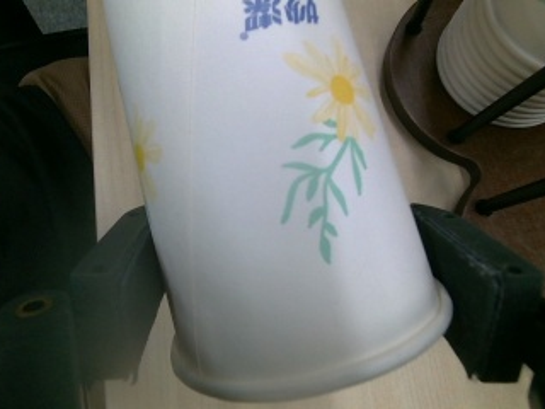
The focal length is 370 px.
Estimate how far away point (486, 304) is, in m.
0.064
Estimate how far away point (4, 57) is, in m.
0.383
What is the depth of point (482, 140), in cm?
18.4
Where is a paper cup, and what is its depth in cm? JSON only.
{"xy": [310, 302], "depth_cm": 5.9}
